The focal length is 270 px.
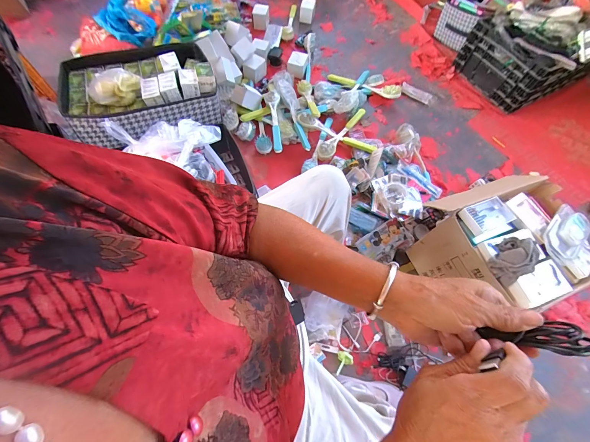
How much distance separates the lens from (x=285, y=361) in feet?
1.003

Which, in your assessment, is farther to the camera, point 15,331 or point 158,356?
point 158,356

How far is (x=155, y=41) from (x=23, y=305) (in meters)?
1.309

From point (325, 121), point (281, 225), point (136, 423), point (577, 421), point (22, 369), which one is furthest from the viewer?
point (325, 121)

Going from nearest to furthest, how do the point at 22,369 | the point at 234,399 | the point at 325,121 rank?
the point at 22,369 → the point at 234,399 → the point at 325,121

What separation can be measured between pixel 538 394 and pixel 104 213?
0.301 meters

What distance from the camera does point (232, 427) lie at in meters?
0.205

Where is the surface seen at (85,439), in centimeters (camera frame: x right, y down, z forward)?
(-9.5, 9.9, 12.2)

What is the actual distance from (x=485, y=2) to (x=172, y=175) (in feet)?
6.771

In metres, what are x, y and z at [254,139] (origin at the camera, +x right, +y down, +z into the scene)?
(-0.173, -0.345, 1.144)

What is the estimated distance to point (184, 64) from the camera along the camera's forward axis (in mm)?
884

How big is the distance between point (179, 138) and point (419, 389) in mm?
706

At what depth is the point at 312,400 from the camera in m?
0.433

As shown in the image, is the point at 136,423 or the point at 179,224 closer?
the point at 136,423

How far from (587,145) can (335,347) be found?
4.835ft

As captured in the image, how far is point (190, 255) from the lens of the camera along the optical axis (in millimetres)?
192

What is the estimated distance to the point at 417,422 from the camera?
204 millimetres

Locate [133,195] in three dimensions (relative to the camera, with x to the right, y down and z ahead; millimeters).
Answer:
(-113, -18, 188)

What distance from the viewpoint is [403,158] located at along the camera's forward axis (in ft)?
3.562

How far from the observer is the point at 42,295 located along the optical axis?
0.123 metres

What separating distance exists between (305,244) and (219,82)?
43.58 inches

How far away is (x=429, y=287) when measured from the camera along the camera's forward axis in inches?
9.18

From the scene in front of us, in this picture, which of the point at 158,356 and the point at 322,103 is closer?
the point at 158,356
